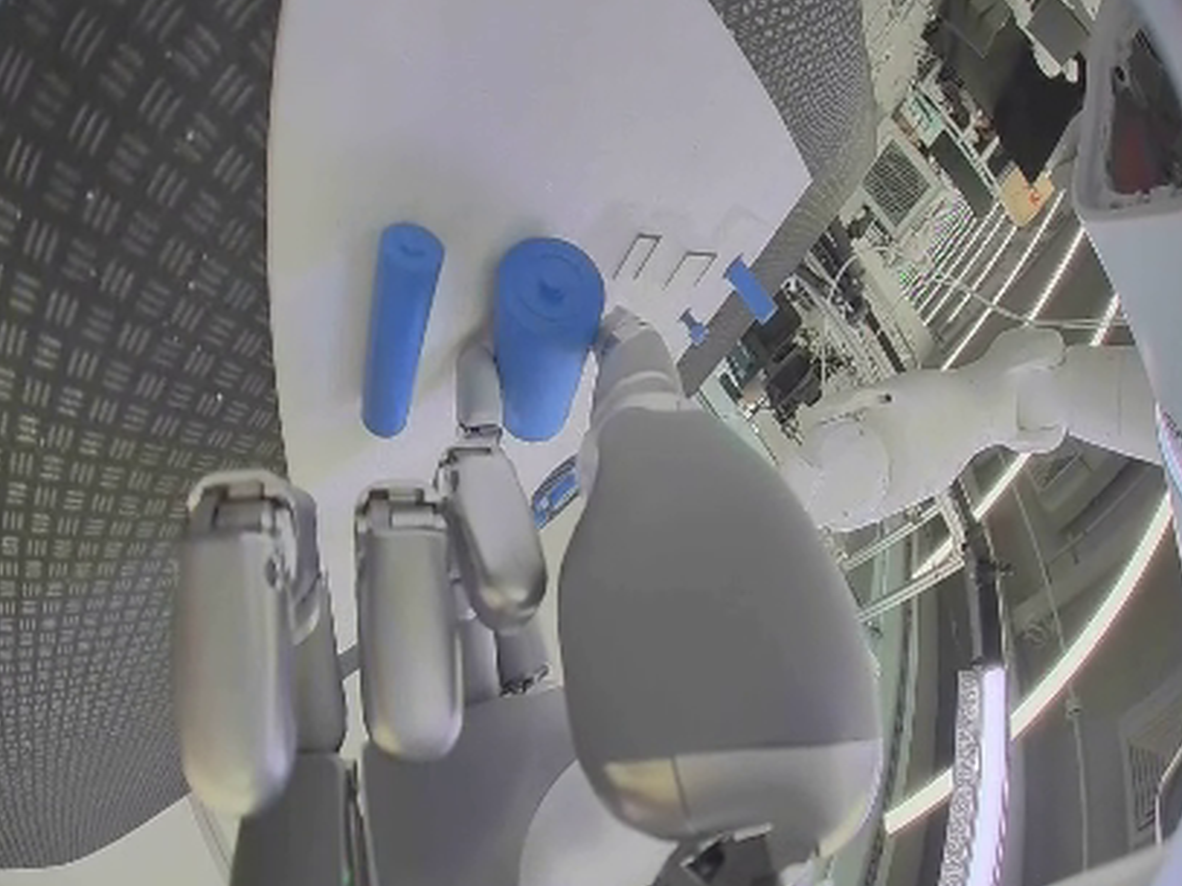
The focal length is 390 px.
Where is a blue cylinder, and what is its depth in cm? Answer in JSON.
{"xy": [408, 257], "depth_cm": 7.3}
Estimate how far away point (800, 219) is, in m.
0.358
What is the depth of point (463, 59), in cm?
6.1
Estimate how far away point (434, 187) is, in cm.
7.9
